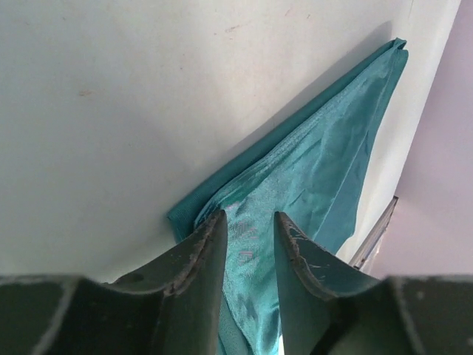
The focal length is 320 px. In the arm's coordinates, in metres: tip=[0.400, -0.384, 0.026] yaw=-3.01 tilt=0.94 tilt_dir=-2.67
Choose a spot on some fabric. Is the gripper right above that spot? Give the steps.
Fabric: at (296, 175)
Where the gripper would land: (232, 210)
Error right in the picture ~ 0.058 m
Error up in the picture ~ -0.010 m, ignoring height (the point only appears above the landing spot because of the viewpoint)
Picture right, in the arm's axes = (cos(yaw), sin(yaw)) = (cos(-3.01), sin(-3.01)) = (-0.991, -0.131)
Picture up, in the arm's axes = (-sin(yaw), cos(yaw)) = (0.131, -0.991)
Move = error right * picture right + error up * picture up = 0.058 * (-0.991, -0.131) + (-0.010) * (0.131, -0.991) = (-0.059, 0.002) m
Target = tip + move = (0.400, -0.384) + (-0.059, 0.002) = (0.341, -0.382) m
Distance to move = sqrt((-0.059)**2 + 0.002**2) = 0.059 m
Lined up (within 0.02 m)? 0.059 >= 0.02, so no
